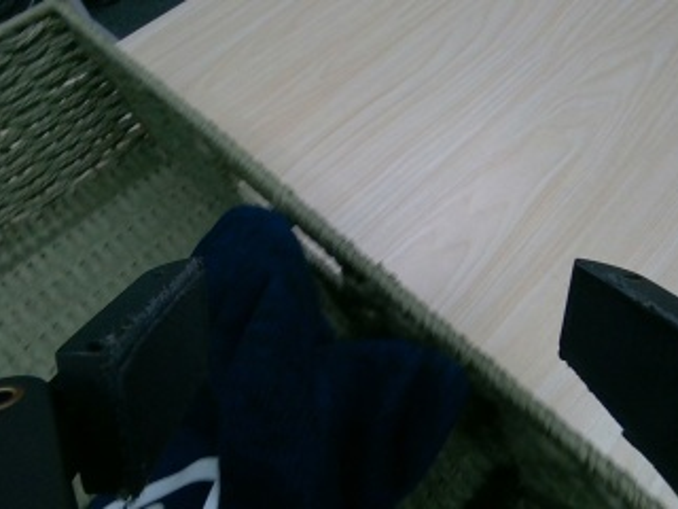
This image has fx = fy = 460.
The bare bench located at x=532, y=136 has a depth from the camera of 333 mm.
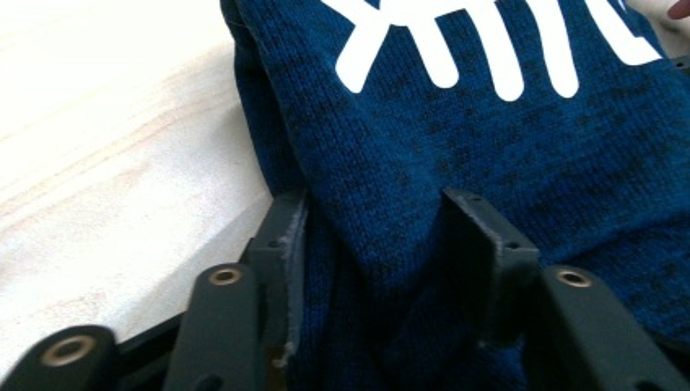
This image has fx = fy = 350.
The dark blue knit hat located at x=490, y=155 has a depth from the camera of 106 mm.
